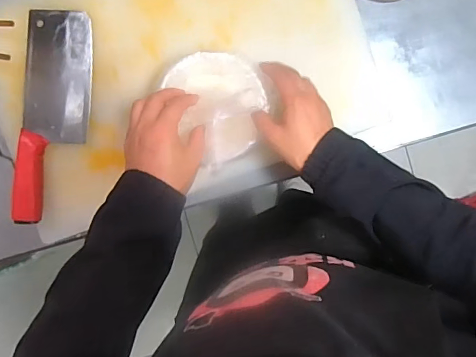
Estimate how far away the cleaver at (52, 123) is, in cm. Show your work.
Edge pixels: (56, 9), (36, 223)
Physical span ≈ 31.0 cm
Apparent span = sqrt((56 - 36)^2 + (223 - 9)^2) = 215 px
Focal length ≈ 410 px
Distance = focal length * physical span / apparent span = 410 * 31.0 / 215 = 59.1 cm
